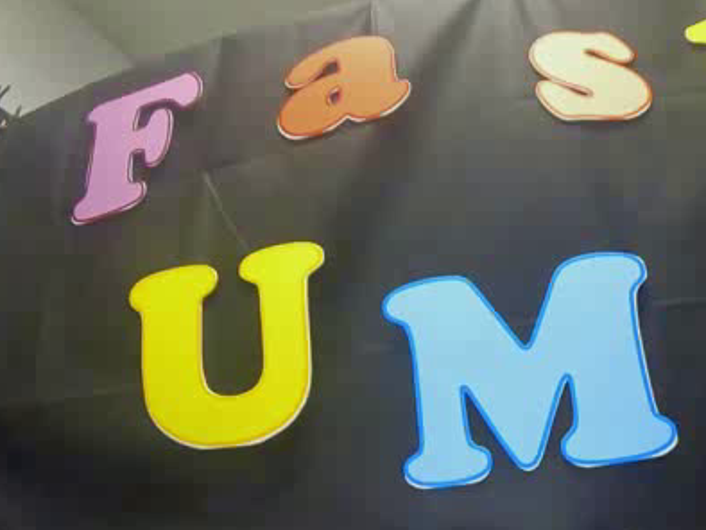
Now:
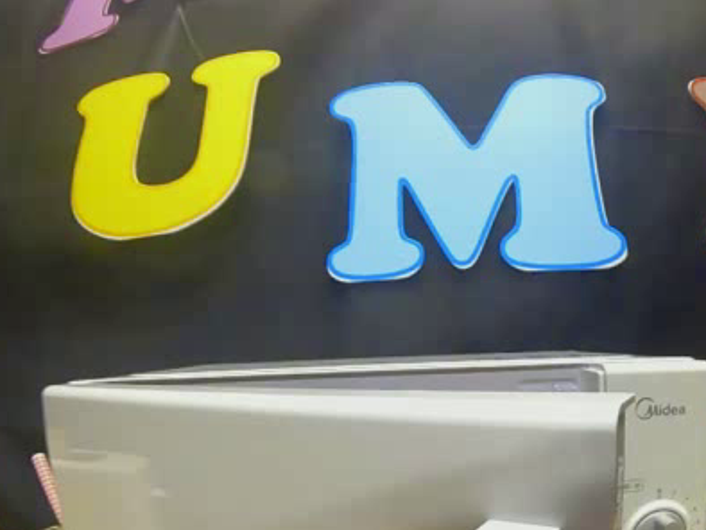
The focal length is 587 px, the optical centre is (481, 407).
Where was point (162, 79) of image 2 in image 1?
[209, 273]
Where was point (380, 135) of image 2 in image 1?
[436, 339]
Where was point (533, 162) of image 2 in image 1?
[583, 355]
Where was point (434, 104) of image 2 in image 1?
[483, 301]
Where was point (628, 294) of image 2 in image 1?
[680, 469]
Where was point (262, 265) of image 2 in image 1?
[342, 470]
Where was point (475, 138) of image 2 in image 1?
[527, 336]
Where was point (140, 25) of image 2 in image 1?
[171, 196]
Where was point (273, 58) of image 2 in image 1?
[316, 251]
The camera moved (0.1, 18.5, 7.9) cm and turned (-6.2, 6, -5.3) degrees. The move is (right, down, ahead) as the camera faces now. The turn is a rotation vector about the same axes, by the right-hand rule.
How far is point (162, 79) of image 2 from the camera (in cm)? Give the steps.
In image 1: (209, 273)
Lens distortion: too large to triangulate
Depth by eye: about 60.4 cm
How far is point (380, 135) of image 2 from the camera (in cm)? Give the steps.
In image 1: (436, 339)
Lens distortion: too large to triangulate
Depth by eye: about 63.2 cm
